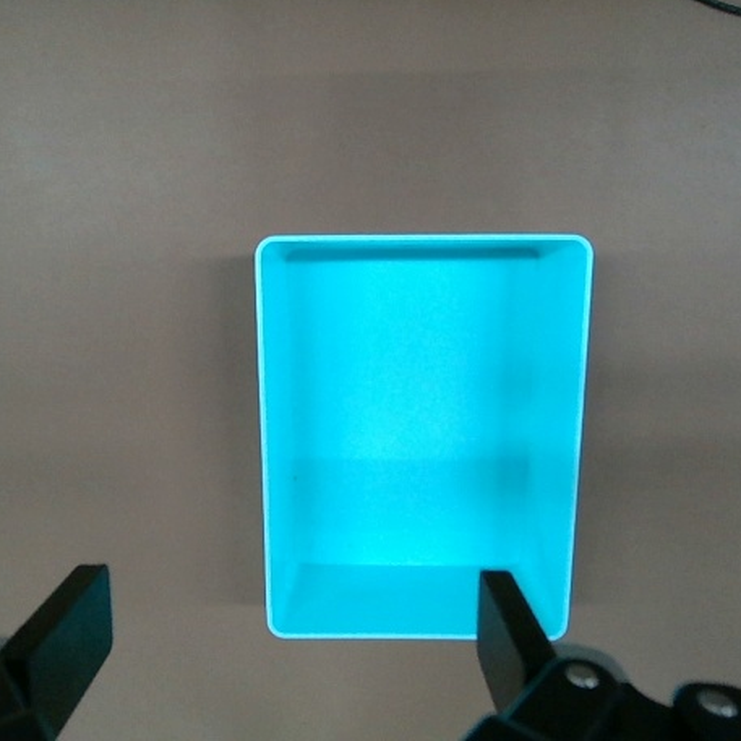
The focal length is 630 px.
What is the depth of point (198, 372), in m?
0.571
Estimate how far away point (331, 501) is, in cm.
58.3
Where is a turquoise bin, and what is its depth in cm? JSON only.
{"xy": [422, 359], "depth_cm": 55.8}
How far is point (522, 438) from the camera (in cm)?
56.7
